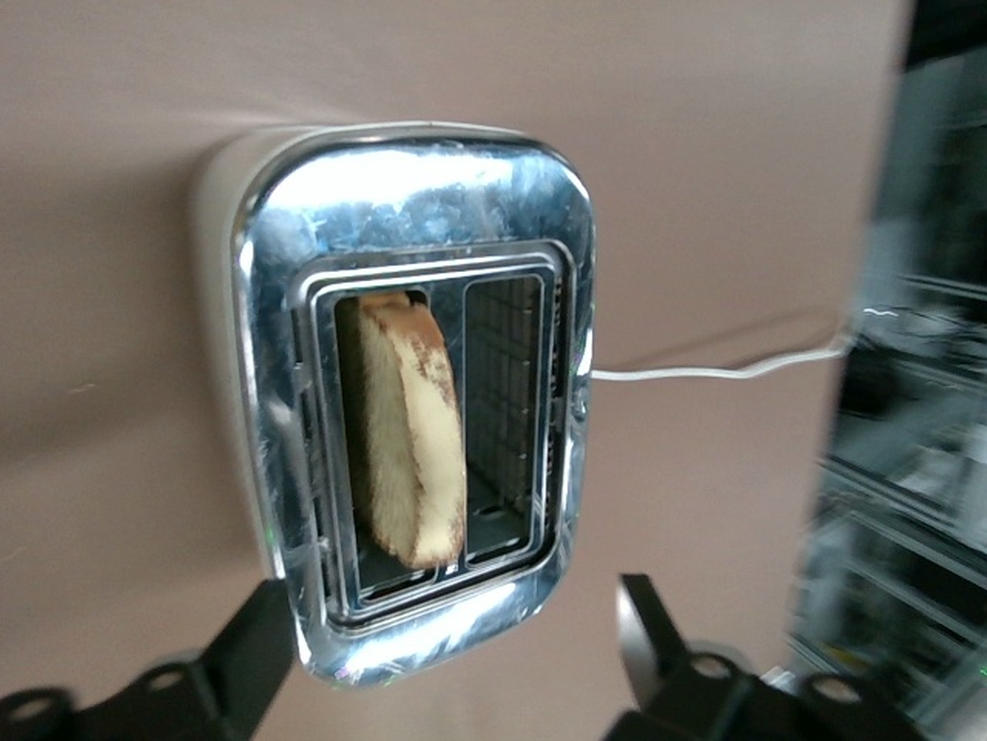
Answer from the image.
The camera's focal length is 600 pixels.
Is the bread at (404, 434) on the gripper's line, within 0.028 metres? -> no
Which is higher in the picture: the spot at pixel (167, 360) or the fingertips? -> the spot at pixel (167, 360)
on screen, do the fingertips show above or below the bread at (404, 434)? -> below
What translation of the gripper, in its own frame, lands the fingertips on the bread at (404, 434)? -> 0.021 metres to the left, 0.033 metres up, 0.047 metres forward
